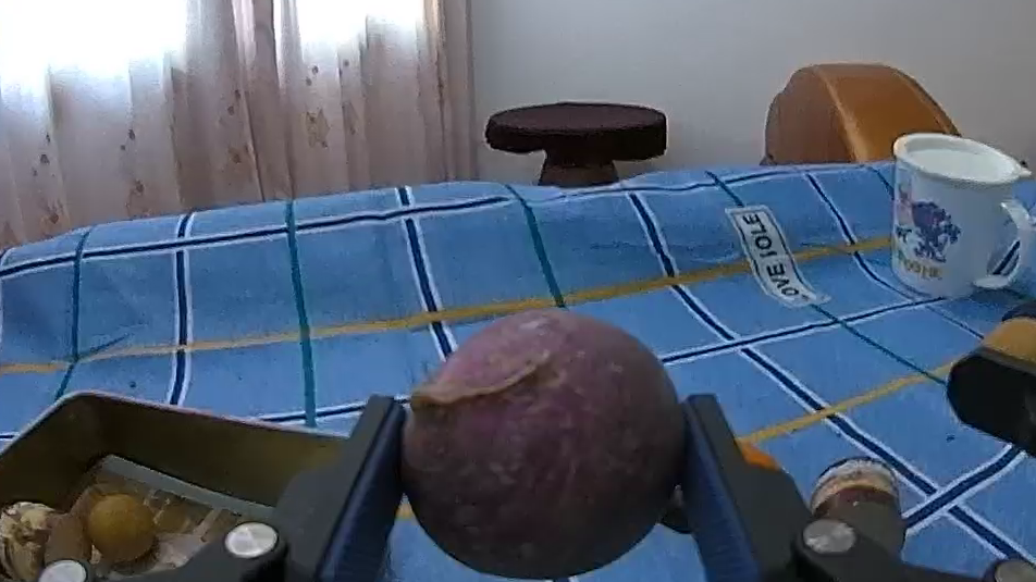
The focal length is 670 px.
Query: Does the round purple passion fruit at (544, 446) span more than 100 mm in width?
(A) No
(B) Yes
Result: A
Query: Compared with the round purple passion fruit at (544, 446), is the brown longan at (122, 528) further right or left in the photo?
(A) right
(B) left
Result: B
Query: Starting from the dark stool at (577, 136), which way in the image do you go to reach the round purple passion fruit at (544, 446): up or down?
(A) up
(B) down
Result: B
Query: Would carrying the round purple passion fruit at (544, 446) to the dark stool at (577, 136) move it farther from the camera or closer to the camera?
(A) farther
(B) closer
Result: A
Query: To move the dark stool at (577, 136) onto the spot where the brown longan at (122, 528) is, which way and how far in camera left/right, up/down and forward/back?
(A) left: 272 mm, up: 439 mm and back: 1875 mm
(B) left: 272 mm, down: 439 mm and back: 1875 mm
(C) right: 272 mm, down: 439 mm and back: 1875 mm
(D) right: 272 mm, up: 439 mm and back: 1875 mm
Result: B
